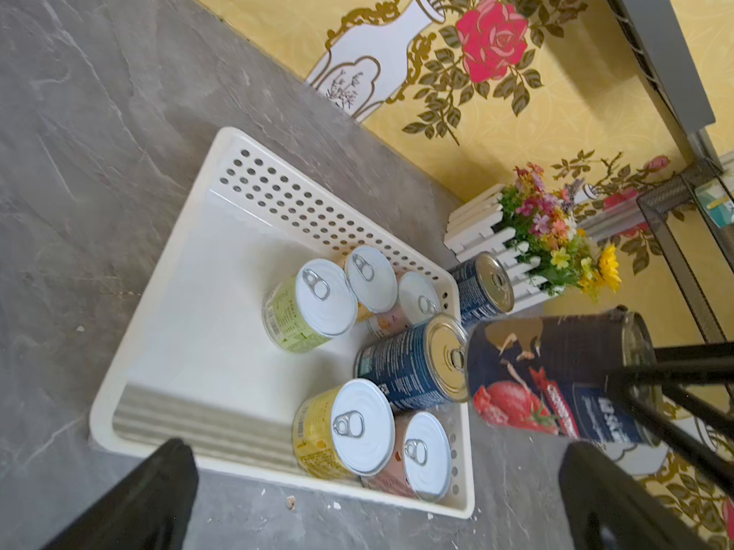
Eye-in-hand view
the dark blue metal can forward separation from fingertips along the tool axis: 228 millimeters
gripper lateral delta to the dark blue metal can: 42 millimeters to the right
